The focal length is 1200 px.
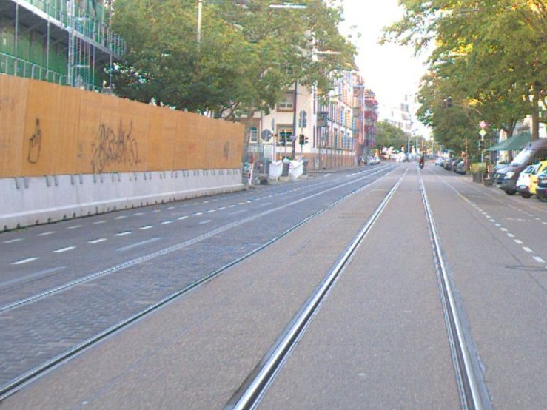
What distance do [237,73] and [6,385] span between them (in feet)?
184

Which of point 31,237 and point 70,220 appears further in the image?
point 70,220

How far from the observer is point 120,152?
3454 cm

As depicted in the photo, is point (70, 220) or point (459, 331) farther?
point (70, 220)

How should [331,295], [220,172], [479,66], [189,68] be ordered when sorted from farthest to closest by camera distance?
[189,68] > [479,66] > [220,172] > [331,295]

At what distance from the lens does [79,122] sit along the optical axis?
3010 cm

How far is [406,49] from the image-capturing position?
4765 cm

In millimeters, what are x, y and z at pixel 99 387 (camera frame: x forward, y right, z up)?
(8402, -1158, -1172)

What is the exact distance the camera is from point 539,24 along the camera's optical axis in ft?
155

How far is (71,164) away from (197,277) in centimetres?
1416

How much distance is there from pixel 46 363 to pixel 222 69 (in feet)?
178

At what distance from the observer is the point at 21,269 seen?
1767 centimetres

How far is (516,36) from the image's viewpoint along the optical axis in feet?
151

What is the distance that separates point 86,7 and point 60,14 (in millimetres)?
1131

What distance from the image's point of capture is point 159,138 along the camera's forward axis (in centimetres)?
3943

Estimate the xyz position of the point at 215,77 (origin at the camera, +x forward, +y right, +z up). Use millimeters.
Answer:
(63866, -3034, 6406)

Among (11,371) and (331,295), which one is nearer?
(11,371)

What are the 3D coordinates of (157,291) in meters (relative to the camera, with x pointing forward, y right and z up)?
(14.49, -1.35, -0.96)

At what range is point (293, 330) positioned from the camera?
11017 millimetres

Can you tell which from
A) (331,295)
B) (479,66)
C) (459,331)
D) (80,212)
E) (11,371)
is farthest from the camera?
(479,66)

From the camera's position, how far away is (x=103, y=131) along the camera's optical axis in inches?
1280

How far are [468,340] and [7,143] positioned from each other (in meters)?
16.9

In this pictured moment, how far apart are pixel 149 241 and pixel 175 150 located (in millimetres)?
19352
